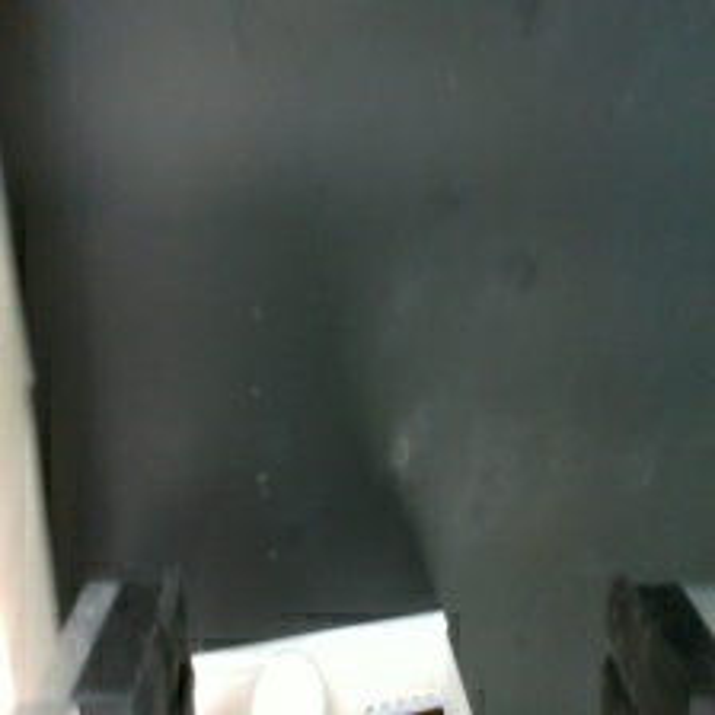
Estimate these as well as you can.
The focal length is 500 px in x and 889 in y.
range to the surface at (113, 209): 114 mm
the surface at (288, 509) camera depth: 147 mm
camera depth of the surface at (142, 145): 112 mm
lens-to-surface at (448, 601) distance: 174 mm
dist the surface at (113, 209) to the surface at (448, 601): 124 mm
